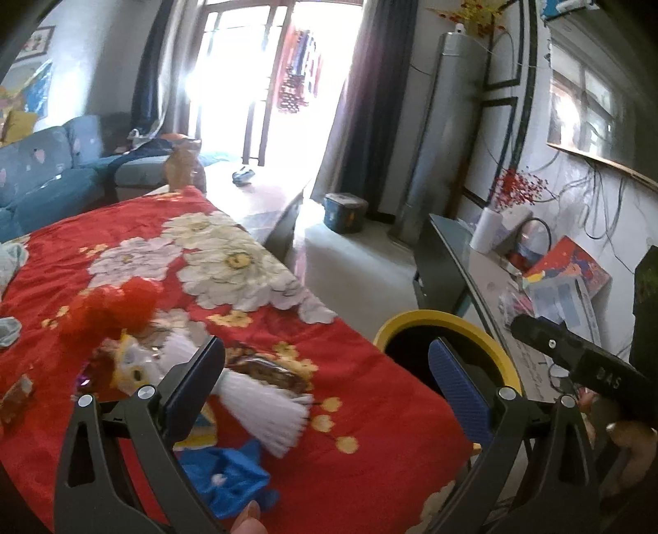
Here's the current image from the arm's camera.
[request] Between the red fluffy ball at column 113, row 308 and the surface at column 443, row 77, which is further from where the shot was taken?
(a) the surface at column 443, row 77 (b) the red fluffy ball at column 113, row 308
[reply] a
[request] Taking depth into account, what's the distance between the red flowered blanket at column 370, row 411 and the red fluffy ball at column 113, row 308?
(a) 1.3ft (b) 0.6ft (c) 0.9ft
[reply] c
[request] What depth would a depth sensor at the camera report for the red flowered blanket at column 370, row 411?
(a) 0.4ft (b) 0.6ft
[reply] b
